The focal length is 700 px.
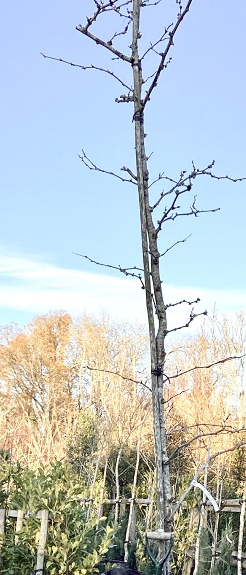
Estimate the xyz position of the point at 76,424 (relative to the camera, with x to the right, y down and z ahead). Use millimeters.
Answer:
(-1230, 3589, 18190)

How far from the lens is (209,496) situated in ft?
7.45

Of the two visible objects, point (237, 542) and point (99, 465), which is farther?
point (99, 465)

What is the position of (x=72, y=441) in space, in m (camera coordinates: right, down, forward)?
(-1.24, 3.79, 17.05)

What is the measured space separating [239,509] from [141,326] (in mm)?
15221

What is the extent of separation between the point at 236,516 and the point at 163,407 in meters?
7.80

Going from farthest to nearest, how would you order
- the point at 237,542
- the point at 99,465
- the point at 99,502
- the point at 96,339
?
the point at 96,339, the point at 99,465, the point at 99,502, the point at 237,542

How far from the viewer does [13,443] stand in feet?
64.9

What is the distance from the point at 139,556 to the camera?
10.3 meters

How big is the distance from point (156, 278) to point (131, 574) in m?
9.15

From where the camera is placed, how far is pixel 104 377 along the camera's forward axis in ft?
63.3

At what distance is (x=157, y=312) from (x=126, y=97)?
2.85 feet

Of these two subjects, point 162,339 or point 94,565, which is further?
point 94,565

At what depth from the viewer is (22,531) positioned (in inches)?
291

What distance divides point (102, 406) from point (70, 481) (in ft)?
28.8

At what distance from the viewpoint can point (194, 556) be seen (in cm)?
881

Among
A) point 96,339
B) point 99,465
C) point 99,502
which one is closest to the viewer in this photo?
point 99,502

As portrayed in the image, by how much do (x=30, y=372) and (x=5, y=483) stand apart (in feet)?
65.2

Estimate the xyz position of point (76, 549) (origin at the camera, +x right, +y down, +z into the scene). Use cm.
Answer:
(-48, 268, 704)

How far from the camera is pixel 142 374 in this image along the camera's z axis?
18648 millimetres

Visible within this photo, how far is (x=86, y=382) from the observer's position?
27.4m

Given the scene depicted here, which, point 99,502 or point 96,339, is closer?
point 99,502

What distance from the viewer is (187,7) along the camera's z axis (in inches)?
111
